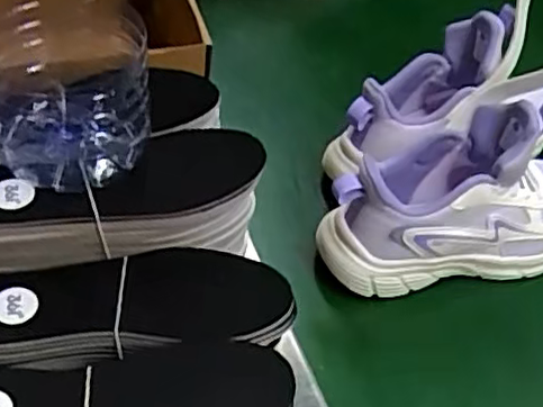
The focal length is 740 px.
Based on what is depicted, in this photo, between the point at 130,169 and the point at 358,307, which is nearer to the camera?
the point at 130,169

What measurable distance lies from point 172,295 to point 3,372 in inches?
4.36

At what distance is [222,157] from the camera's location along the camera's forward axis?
1.692ft

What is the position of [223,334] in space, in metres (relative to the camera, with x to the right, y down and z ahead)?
(-0.030, 0.081, 0.460)

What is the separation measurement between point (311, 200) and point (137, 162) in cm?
19.1

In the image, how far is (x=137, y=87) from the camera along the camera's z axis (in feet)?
1.566

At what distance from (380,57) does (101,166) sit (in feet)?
1.746

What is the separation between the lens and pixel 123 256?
494 mm

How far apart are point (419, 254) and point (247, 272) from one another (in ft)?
0.482

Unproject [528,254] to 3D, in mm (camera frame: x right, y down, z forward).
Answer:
(208, 41, 601)

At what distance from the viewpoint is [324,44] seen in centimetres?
90.4

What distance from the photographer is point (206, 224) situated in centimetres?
50.1

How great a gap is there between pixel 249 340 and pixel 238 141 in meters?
0.146

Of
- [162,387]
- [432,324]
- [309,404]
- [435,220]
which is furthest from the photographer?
[432,324]

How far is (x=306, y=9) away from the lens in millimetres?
861

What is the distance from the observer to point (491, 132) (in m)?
0.573

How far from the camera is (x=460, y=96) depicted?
61.5 cm

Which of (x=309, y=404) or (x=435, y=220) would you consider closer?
(x=309, y=404)

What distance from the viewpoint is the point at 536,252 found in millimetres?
604

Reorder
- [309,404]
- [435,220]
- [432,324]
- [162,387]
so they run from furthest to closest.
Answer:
[432,324] → [435,220] → [309,404] → [162,387]

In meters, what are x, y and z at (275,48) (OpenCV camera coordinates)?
(0.005, -0.169, 0.811)

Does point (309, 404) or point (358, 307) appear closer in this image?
point (309, 404)

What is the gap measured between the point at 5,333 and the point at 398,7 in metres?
0.639
